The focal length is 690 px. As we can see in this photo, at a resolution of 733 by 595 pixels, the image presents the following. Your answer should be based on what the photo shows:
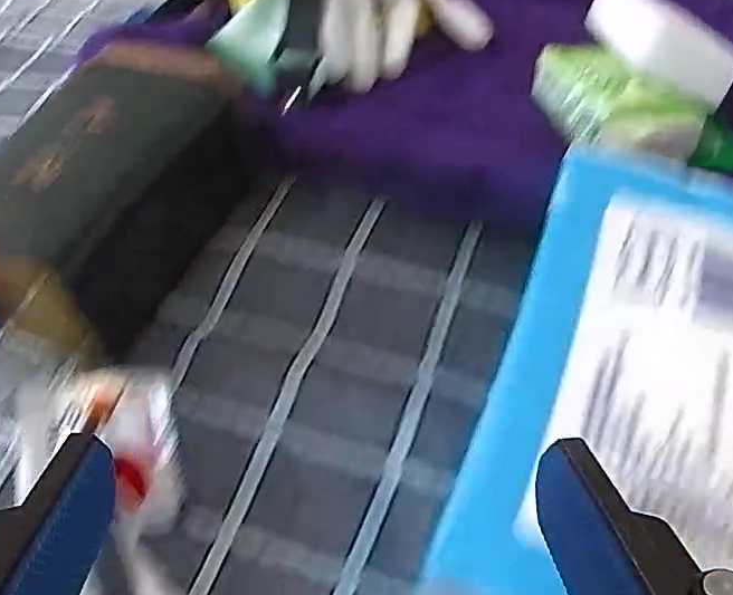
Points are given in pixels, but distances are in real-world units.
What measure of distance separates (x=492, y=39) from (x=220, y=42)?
148mm

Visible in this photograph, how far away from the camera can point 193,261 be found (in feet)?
0.91

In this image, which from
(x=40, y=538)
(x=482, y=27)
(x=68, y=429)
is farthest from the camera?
(x=482, y=27)

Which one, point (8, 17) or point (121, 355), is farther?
point (8, 17)

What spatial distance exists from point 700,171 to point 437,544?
22.2 centimetres

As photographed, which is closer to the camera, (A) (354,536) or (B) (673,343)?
(B) (673,343)

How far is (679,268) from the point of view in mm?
194

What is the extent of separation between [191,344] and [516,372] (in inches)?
5.10

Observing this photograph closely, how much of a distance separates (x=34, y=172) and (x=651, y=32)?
261mm

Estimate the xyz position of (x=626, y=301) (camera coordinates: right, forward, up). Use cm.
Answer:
(7.5, 18.8, -0.2)

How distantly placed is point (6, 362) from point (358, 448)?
0.480ft

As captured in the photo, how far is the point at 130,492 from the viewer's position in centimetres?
21.5

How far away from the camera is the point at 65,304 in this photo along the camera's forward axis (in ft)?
0.69

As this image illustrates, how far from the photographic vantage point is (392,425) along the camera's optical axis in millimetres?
232

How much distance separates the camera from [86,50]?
0.32m

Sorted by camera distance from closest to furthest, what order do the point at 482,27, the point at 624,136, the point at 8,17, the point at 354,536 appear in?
the point at 354,536, the point at 624,136, the point at 482,27, the point at 8,17

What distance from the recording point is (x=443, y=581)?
0.15 metres

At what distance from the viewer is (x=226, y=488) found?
22.0 centimetres

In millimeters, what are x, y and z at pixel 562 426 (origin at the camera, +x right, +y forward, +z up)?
(50, 167, -33)

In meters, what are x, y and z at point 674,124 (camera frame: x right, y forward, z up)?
(0.133, 0.269, 0.073)

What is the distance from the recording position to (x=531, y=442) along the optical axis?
0.544ft

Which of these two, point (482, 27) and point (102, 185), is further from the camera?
point (482, 27)

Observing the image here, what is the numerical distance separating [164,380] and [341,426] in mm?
68
